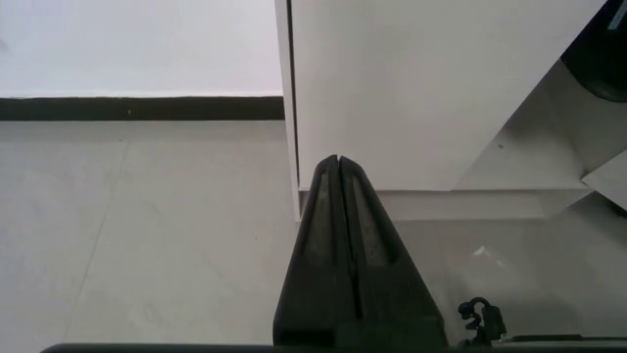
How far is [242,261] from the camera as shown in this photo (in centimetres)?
52.4

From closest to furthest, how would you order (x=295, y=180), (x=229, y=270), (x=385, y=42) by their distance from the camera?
(x=385, y=42) → (x=295, y=180) → (x=229, y=270)

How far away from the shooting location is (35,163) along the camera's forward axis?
0.605 m

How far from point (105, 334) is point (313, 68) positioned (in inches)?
19.03

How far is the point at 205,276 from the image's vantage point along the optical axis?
0.511 meters

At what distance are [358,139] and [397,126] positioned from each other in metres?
0.045

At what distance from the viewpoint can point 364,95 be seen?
299mm

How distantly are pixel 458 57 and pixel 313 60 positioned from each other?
0.394ft

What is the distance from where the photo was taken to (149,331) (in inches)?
18.48

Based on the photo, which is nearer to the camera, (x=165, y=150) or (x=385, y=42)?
(x=385, y=42)

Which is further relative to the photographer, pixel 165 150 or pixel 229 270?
pixel 165 150

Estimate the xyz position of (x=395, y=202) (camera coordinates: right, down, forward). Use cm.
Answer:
(14.6, 3.7, 55.9)

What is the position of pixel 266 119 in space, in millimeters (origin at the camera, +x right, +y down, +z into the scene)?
(-92, -128, 659)

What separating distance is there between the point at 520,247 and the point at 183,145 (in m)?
0.644

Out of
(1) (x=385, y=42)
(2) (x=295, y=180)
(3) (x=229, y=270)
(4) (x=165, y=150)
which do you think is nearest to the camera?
(1) (x=385, y=42)

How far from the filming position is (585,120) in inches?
18.00

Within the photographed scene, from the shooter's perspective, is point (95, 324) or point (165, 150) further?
point (165, 150)

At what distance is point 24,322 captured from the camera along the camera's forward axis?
0.475 m

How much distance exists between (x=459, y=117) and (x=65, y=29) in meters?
0.589

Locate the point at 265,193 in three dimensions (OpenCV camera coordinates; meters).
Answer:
(-0.085, 0.022, 0.585)

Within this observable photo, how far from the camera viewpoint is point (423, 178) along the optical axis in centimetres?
42.8

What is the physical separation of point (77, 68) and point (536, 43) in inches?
26.25

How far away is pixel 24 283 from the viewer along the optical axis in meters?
0.502
